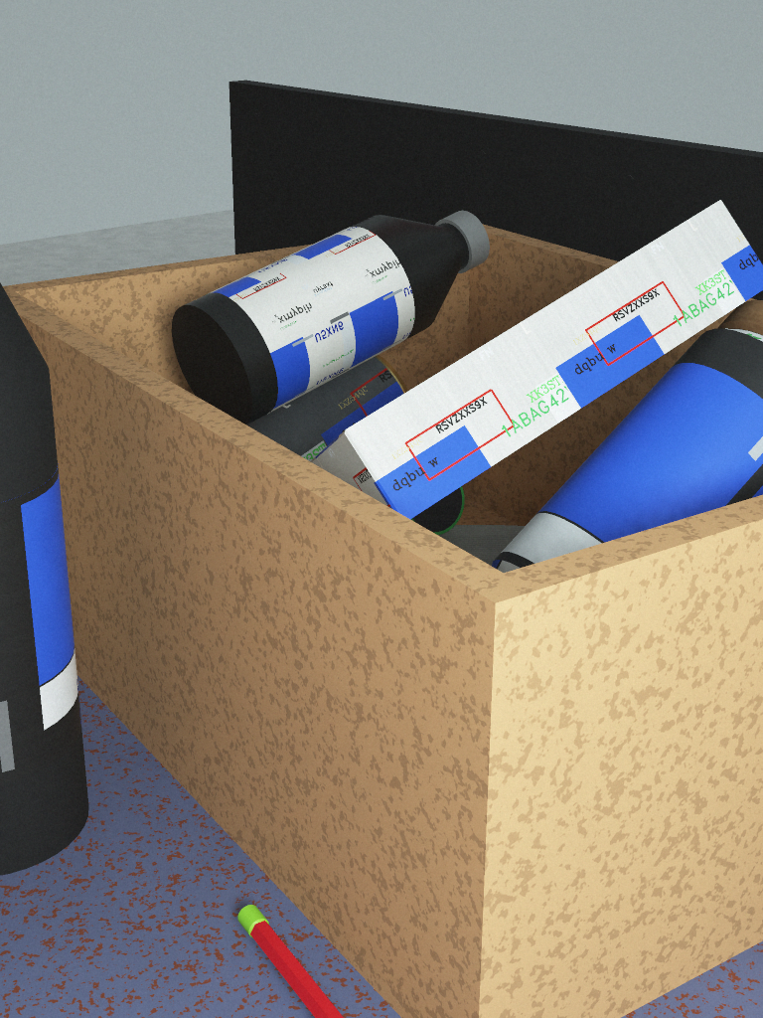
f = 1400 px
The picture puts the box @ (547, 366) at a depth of 19.2 in.
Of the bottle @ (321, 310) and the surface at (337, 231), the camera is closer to the bottle @ (321, 310).
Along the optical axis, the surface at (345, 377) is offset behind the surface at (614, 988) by 9.9 in.
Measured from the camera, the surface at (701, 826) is 17.9 in away.
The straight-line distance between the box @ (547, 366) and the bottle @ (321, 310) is 7.6 in.
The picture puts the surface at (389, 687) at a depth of 16.7 in.
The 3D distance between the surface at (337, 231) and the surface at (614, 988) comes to 35.8 in.
